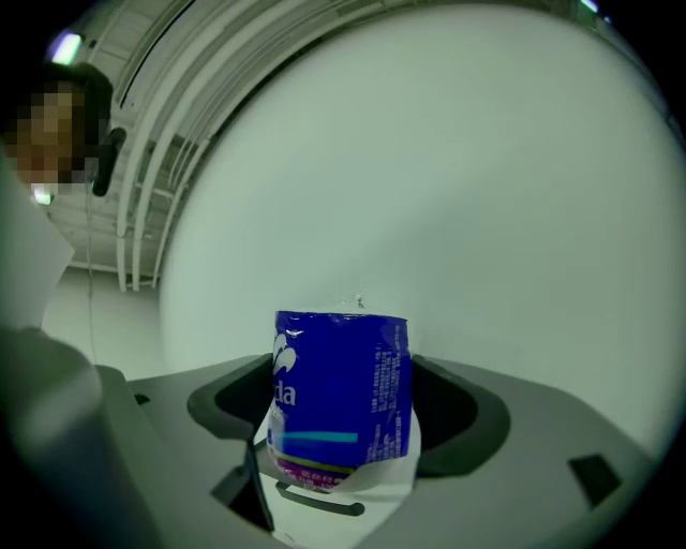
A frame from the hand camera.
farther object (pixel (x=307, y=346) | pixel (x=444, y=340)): pixel (x=444, y=340)
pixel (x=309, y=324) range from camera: 3 inches
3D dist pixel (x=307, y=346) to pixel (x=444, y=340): 5 inches
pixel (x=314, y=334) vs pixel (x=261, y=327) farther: pixel (x=261, y=327)
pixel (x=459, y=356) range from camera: 5 inches
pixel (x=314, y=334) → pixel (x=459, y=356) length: 5 inches
